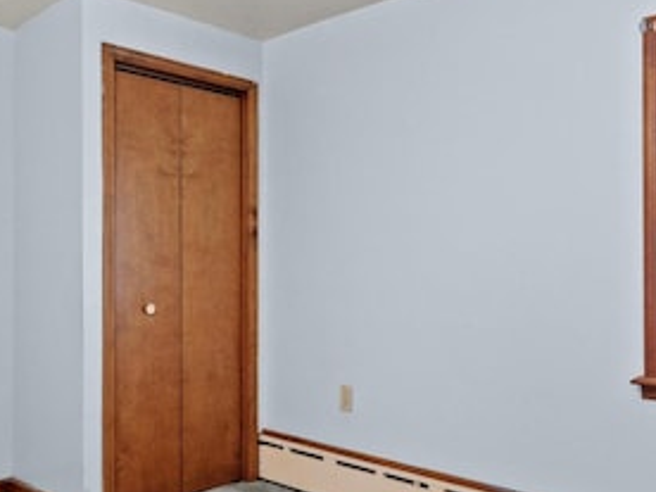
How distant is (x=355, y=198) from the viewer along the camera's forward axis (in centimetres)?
342

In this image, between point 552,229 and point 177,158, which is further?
point 177,158

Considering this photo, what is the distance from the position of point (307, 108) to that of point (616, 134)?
1.60 metres

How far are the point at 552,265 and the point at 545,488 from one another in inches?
32.7

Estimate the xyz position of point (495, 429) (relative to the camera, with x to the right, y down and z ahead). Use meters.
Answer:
(0.66, 0.72, 2.83)

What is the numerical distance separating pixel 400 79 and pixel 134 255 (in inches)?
57.4

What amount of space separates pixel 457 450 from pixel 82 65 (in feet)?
7.54

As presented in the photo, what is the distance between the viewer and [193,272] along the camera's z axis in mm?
3617

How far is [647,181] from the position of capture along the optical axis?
2.46m

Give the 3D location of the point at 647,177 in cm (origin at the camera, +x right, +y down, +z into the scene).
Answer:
(107, -23, 246)

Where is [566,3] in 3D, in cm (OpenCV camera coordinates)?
(87, -88, 270)

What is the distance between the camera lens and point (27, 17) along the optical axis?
3501 mm

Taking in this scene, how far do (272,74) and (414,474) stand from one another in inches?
85.0

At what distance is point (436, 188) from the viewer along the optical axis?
3.09 metres

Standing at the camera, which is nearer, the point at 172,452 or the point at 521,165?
the point at 521,165

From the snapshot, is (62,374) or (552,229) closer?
(552,229)

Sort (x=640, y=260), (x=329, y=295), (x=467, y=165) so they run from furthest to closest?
(x=329, y=295)
(x=467, y=165)
(x=640, y=260)

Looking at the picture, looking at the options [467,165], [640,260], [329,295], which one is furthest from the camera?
[329,295]

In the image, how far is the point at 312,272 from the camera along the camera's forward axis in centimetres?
362

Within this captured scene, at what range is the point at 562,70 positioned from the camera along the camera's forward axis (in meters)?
2.70

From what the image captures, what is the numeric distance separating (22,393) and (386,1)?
255 centimetres

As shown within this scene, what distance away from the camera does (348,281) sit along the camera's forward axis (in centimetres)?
345

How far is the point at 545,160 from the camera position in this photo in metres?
2.73
